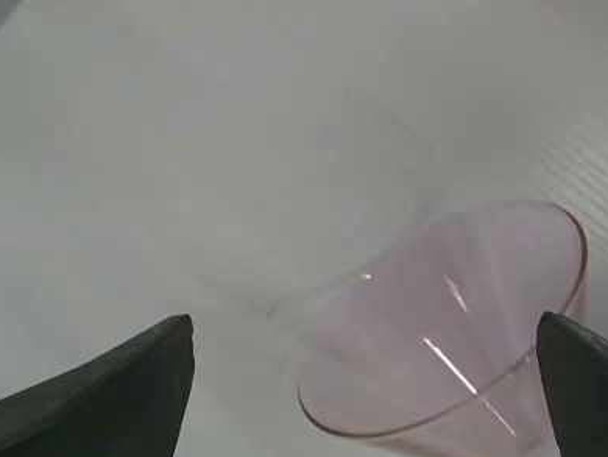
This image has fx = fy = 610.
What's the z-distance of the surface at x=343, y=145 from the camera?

26.9 centimetres

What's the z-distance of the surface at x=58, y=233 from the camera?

28.0 centimetres

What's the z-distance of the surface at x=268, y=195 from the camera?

27.1 centimetres

